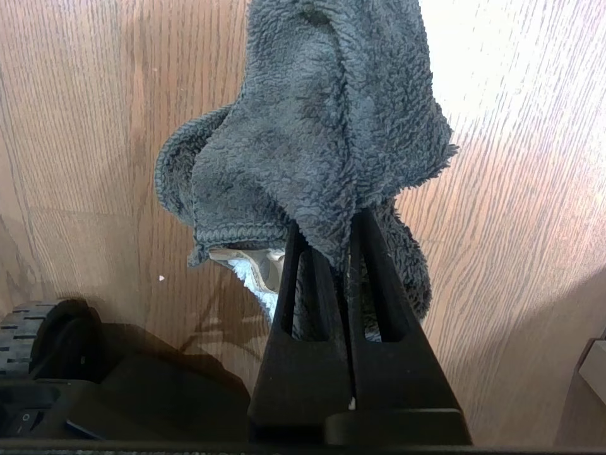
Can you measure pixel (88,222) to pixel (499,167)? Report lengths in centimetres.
About 49.5 cm apart.
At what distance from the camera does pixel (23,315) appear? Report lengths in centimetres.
Roughly 45.4 cm.
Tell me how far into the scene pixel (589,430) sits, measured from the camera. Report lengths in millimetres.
Estimated at 646 mm.
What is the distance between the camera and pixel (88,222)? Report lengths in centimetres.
About 49.3 cm.
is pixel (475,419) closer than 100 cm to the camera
yes
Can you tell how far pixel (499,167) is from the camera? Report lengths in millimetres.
Looks like 471 mm.
